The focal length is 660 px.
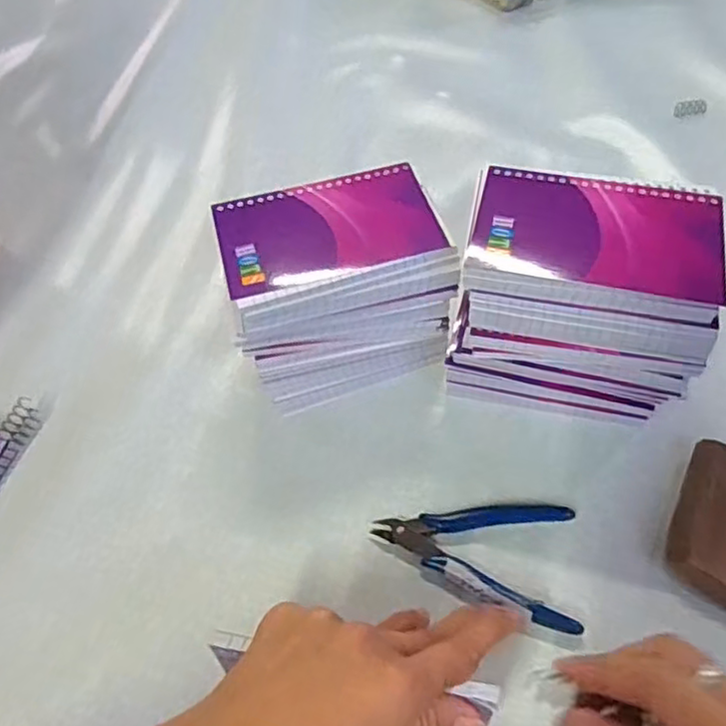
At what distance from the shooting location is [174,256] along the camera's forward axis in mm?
531

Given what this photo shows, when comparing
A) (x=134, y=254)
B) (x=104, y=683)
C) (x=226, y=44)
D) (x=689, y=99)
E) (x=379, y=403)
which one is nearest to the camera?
(x=104, y=683)

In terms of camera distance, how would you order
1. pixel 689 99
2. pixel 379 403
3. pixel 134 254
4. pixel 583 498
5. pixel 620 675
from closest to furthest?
pixel 620 675 → pixel 583 498 → pixel 379 403 → pixel 134 254 → pixel 689 99

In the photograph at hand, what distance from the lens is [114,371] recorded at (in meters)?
0.47

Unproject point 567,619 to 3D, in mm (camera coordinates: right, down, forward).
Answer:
(113, 141, 372)

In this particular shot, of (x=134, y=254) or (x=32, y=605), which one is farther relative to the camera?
(x=134, y=254)

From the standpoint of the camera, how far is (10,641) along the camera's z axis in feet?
1.26

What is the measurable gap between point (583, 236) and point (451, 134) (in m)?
0.30

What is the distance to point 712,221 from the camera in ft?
1.16

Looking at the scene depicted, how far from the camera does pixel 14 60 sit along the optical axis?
26.97 inches

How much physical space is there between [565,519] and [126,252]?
39.2cm

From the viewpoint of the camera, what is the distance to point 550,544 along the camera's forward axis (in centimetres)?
40.0

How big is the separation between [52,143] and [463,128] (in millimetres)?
393

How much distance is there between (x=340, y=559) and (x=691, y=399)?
0.26 meters

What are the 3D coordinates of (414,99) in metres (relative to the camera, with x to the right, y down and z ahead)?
(0.052, -0.264, 0.644)

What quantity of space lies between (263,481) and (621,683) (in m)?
0.24

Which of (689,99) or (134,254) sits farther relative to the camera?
(689,99)

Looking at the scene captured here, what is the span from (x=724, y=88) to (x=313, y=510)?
55.7 centimetres

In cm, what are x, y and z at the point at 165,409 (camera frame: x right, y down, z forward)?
(-13.8, 3.2, 45.8)

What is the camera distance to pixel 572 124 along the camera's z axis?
0.61m

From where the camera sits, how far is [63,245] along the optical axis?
1.801ft

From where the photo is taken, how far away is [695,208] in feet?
1.17

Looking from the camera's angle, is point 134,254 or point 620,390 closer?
point 620,390
